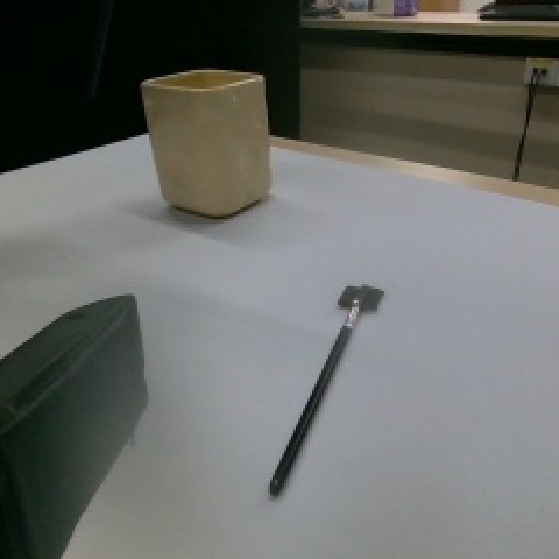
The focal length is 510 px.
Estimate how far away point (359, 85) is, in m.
1.690
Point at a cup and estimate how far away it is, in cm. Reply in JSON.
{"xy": [203, 103], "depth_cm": 38.7}
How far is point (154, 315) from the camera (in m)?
0.318
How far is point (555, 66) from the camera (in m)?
1.347
